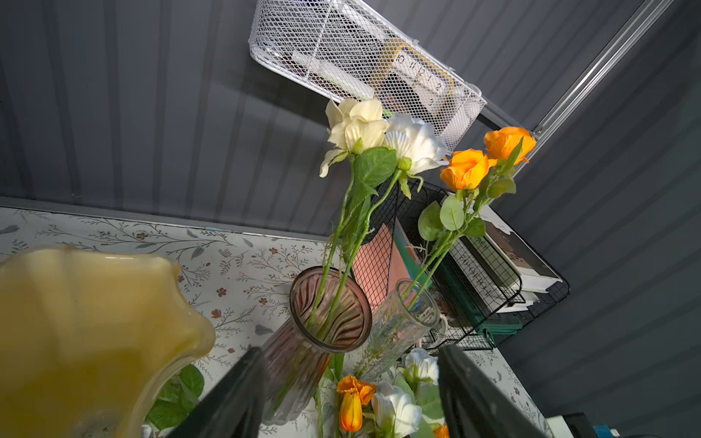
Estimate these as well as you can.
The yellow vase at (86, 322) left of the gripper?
yes
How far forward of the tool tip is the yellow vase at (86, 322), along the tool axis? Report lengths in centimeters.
7.7
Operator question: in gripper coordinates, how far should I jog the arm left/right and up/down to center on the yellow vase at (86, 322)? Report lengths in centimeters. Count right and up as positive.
(-21.0, -6.9)
